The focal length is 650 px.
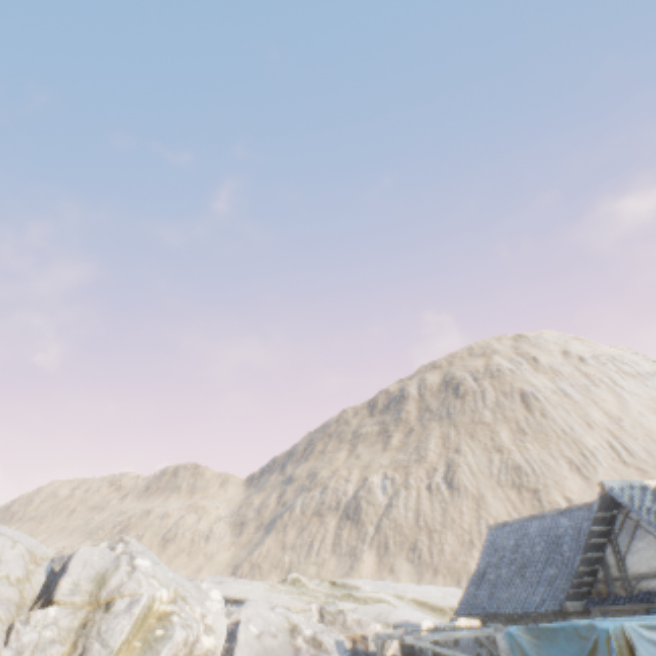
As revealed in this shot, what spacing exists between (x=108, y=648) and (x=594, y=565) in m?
15.2

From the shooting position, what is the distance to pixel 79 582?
2369cm

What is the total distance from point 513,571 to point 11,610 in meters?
18.1

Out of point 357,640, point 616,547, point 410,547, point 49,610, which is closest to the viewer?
point 616,547

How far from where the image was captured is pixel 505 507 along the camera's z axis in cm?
8129

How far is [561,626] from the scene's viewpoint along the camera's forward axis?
1602 cm

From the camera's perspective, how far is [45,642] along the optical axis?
2089 cm

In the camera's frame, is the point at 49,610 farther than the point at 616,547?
Yes

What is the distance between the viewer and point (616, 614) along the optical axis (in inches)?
736

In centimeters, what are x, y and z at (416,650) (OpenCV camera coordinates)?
(345, 1384, 2831)

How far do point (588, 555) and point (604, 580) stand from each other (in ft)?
3.02

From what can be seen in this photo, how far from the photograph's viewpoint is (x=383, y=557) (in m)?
79.4

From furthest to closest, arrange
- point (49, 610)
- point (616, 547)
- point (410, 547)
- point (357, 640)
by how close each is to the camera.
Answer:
point (410, 547)
point (357, 640)
point (49, 610)
point (616, 547)

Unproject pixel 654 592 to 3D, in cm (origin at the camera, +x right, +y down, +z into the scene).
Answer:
(816, 686, 1814)

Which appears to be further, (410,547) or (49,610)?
(410,547)

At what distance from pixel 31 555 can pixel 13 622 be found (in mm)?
4236

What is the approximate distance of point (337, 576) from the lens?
3101 inches

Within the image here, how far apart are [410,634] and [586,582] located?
208 inches

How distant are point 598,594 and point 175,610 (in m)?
14.3

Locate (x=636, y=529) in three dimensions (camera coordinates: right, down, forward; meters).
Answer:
(7.99, 5.45, 18.78)

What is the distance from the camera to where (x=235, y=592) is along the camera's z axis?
122 feet

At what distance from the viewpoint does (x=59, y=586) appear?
23254 millimetres
